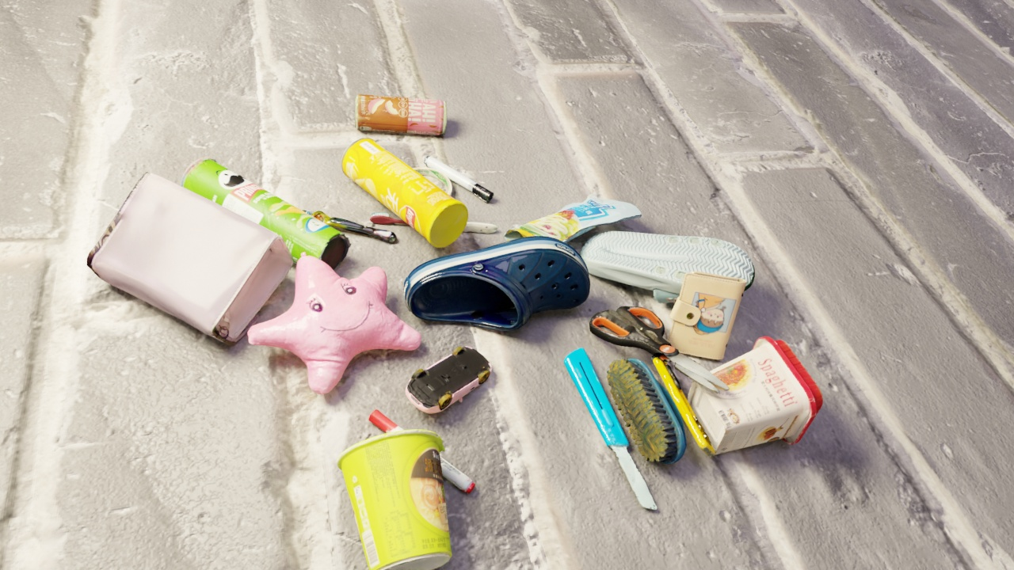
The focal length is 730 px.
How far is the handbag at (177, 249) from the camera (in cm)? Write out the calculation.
Edges: (114, 217), (269, 297)
True size across the view ≈ 21.5 cm
Size in the image = sqrt((269 - 114)^2 + (297 - 217)^2) = 174 px
Distance = focal length * true size / size in the image = 730 * 21.5 / 174 = 90.2 cm
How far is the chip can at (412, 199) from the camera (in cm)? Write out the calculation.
Edges: (350, 146), (460, 235)
True size across the view ≈ 20.2 cm
Size in the image = sqrt((460 - 350)^2 + (235 - 146)^2) = 141 px
Distance = focal length * true size / size in the image = 730 * 20.2 / 141 = 104.6 cm
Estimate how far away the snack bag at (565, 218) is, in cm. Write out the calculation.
Edges: (505, 236), (641, 213)
True size across the view ≈ 20.5 cm
Size in the image = sqrt((641 - 505)^2 + (236 - 213)^2) = 138 px
Distance = focal length * true size / size in the image = 730 * 20.5 / 138 = 108.4 cm
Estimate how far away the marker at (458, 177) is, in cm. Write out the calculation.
Edges: (425, 158), (492, 198)
True size across the view ≈ 12.4 cm
Size in the image = sqrt((492 - 425)^2 + (198 - 158)^2) = 78 px
Distance = focal length * true size / size in the image = 730 * 12.4 / 78 = 116.1 cm
